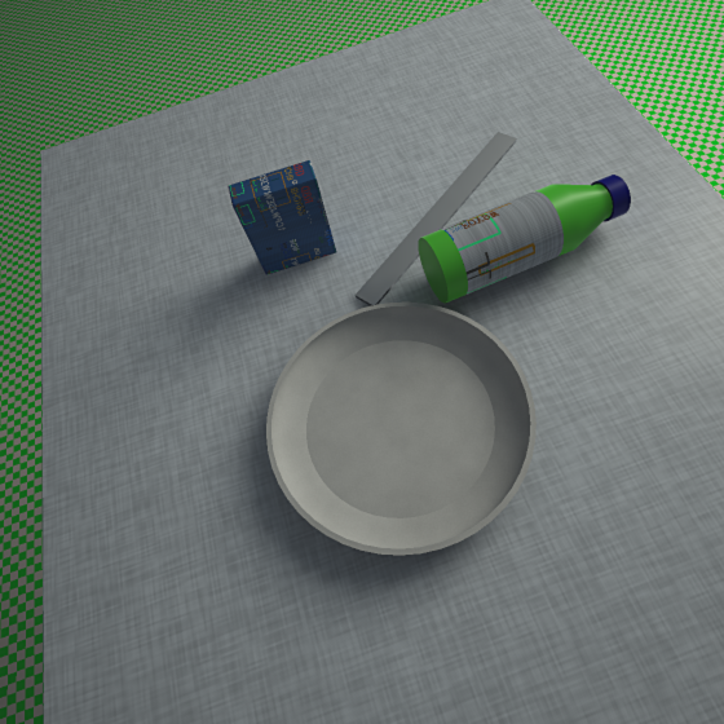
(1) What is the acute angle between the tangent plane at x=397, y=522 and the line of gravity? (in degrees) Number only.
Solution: 71
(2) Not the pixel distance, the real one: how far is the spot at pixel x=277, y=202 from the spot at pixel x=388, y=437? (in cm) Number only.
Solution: 18
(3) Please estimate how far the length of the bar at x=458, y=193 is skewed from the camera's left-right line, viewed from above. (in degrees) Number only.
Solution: 52
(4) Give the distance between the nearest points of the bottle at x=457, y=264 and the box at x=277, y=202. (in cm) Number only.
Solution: 7
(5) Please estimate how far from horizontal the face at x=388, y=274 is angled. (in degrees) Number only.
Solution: 1
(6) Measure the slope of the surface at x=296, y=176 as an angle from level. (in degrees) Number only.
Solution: 1
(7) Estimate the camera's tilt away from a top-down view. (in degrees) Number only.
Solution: 29
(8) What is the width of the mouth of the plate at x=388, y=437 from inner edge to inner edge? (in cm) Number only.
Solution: 16
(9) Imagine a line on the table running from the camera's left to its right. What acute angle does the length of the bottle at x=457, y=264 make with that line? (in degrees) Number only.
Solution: 22
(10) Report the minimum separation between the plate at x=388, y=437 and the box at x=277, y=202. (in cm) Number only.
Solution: 7
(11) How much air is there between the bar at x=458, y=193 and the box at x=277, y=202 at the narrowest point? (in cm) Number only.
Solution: 4
